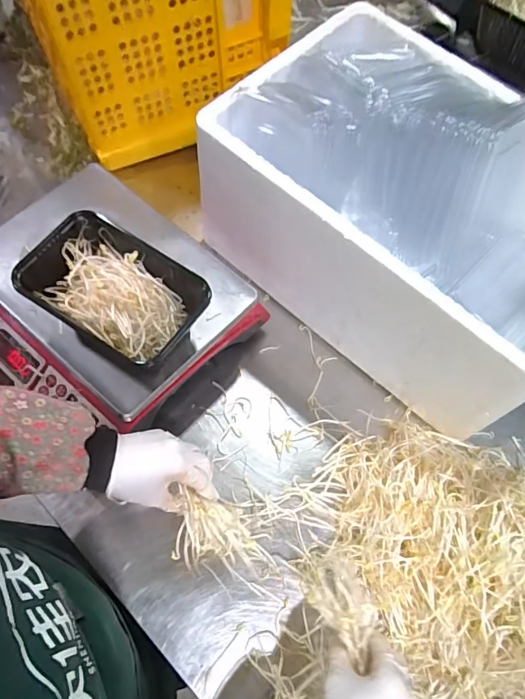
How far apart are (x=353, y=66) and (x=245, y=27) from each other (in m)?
0.175

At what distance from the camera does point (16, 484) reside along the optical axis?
1.284ft

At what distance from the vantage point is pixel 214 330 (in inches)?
22.06

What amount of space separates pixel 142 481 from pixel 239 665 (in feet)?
0.790

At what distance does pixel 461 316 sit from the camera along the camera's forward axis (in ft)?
1.546

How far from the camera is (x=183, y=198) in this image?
79.7 centimetres

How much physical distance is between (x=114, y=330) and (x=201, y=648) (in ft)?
1.184

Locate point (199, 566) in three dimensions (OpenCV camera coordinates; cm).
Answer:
(-7.5, 26.1, 51.8)

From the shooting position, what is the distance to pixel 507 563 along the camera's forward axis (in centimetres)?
46.4

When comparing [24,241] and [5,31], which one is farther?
[5,31]

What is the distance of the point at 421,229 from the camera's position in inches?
26.42

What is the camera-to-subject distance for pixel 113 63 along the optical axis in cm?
68.3

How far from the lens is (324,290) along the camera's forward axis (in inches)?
23.40

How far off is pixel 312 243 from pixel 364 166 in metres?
0.181

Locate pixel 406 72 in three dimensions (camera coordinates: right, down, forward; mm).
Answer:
(177, -328, 646)

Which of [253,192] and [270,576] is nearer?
[270,576]

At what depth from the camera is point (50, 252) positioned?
0.527 m

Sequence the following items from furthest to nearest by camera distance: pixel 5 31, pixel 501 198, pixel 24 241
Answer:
1. pixel 5 31
2. pixel 501 198
3. pixel 24 241

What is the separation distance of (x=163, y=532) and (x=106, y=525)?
0.230 ft

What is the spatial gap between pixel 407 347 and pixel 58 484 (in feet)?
1.298

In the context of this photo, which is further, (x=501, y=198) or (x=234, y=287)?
(x=501, y=198)

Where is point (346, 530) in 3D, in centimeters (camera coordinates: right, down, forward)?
(10.0, 22.4, 53.8)

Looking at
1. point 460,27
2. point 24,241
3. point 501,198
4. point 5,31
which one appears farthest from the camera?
point 460,27
